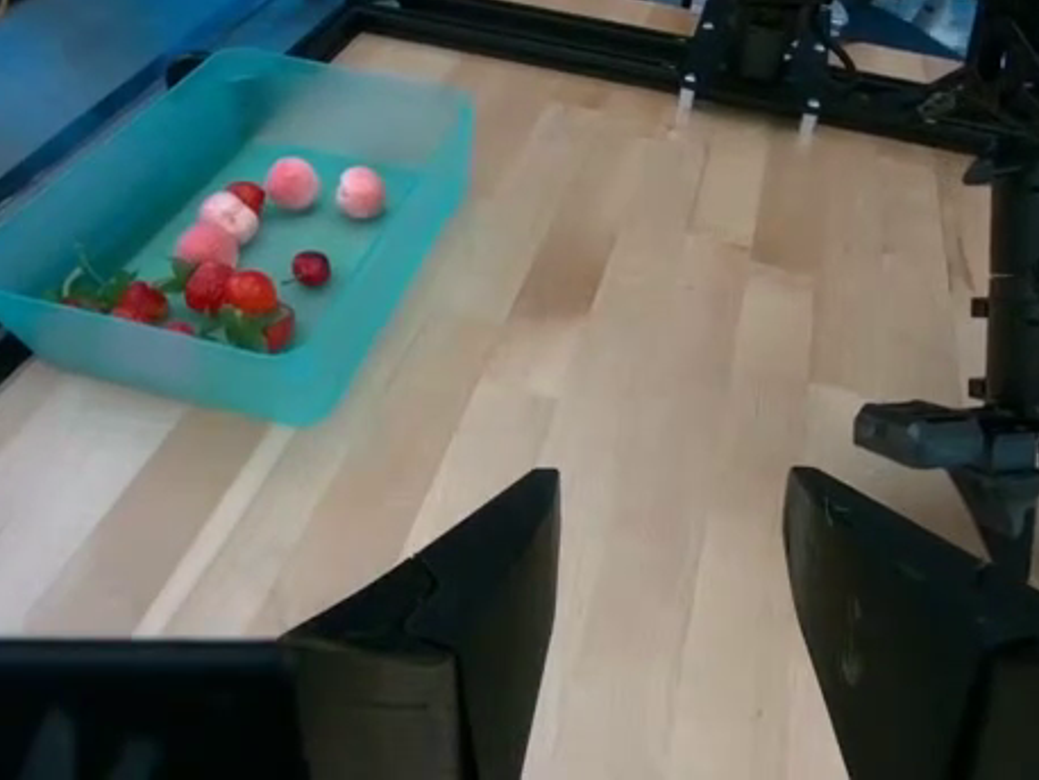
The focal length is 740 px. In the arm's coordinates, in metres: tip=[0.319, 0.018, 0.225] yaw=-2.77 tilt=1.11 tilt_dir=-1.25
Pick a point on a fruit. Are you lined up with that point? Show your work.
Fruit: pixel (309, 266)
Where the gripper would land if lowered straight down: below the image
Error right in the image ≈ -0.174 m
Error up in the image ≈ 0.295 m
Image right, in the arm's axes = (cos(yaw), sin(yaw)) = (cos(-2.77), sin(-2.77)) = (-0.932, -0.363)
Image up, in the arm's axes = (-sin(yaw), cos(yaw)) = (0.363, -0.932)
Move = error right * image right + error up * image up = -0.174 * (-0.932, -0.363) + 0.295 * (0.363, -0.932) = (0.269, -0.212) m
Goal = tip + move = (0.319, 0.018) + (0.269, -0.212) = (0.588, -0.194) m
Distance to move = sqrt(0.269^2 + (-0.212)^2) = 0.342 m
Lined up (within 0.02 m)? 0.342 >= 0.02, so no
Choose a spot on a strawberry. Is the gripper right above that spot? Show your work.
Strawberry: pixel (207, 280)
Where the gripper would land if lowered straight down: below the image
Error right in the image ≈ -0.219 m
Error up in the image ≈ 0.264 m
Image right, in the arm's axes = (cos(yaw), sin(yaw)) = (cos(-2.77), sin(-2.77)) = (-0.932, -0.363)
Image up, in the arm's axes = (-sin(yaw), cos(yaw)) = (0.363, -0.932)
Move = error right * image right + error up * image up = -0.219 * (-0.932, -0.363) + 0.264 * (0.363, -0.932) = (0.300, -0.167) m
Goal = tip + move = (0.319, 0.018) + (0.300, -0.167) = (0.619, -0.149) m
Distance to move = sqrt(0.300^2 + (-0.167)^2) = 0.343 m
Lined up (within 0.02 m)? 0.343 >= 0.02, so no
